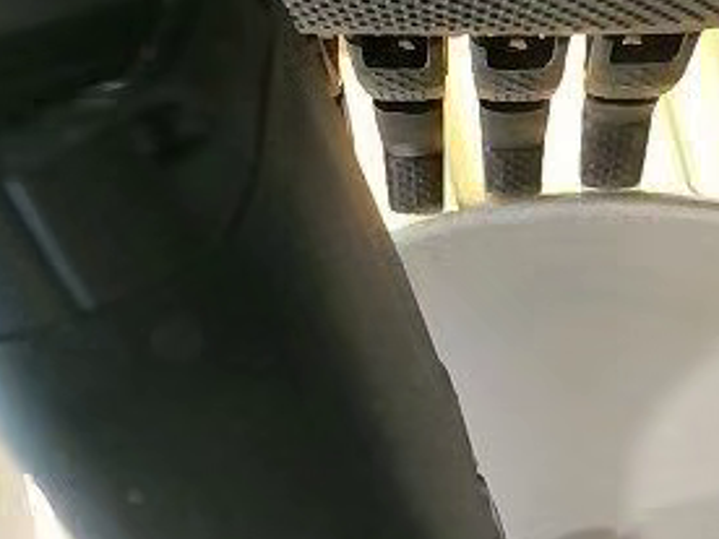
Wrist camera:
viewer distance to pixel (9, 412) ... 2.3 in
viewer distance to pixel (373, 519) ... 2.6 in
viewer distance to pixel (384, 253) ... 2.6 in
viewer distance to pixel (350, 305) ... 2.4 in
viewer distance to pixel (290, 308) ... 2.3 in
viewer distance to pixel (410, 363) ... 2.7 in
